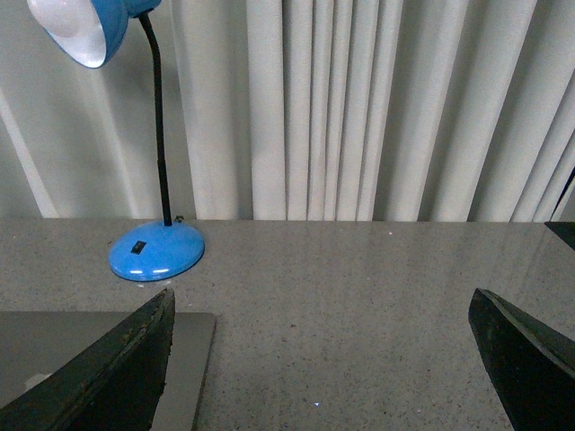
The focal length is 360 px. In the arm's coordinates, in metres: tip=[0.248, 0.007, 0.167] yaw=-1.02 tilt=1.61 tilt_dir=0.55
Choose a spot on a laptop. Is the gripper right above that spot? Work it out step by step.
Laptop: at (39, 341)
Going straight down, the gripper lands: below the image
Offset right in the image ≈ -0.289 m
Offset up in the image ≈ 0.207 m
Image right, in the arm's axes = (cos(yaw), sin(yaw)) = (cos(-1.02), sin(-1.02)) = (0.523, -0.852)
Image up, in the arm's axes = (-sin(yaw), cos(yaw)) = (0.852, 0.523)
Move = offset right × image right + offset up × image up = -0.289 × (0.523, -0.852) + 0.207 × (0.852, 0.523) = (0.025, 0.354) m
Goal = tip + move = (0.248, 0.007) + (0.025, 0.354) = (0.273, 0.361) m
Distance to move = √(0.025² + 0.354²) = 0.355 m
Lined up (within 0.02 m)? 0.355 ≥ 0.02, so no
